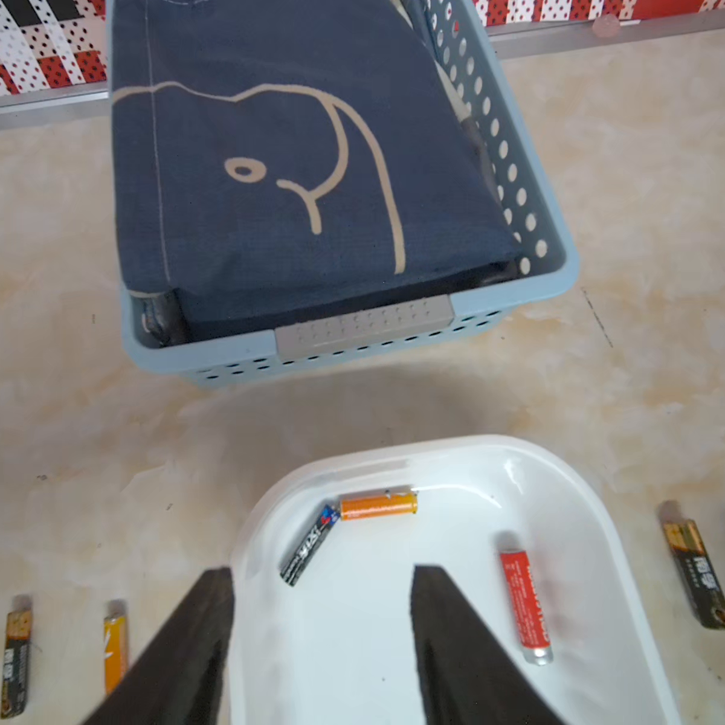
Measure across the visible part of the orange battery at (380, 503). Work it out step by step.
Physical size: about 4.2 cm
Edge pixels: (340, 508), (417, 500)
Size in pixels = sqrt((417 - 340)^2 + (508 - 500)^2) = 77 px
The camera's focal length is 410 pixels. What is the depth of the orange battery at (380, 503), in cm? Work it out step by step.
Distance = focal length * physical size / size in pixels = 410 * 4.2 / 77 = 22.4 cm
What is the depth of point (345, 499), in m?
0.232
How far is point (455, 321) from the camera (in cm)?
18.7
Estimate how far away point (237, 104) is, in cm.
20.5
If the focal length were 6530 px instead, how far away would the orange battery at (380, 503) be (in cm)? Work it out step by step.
Distance = focal length * physical size / size in pixels = 6530 * 4.2 / 77 = 356.2 cm
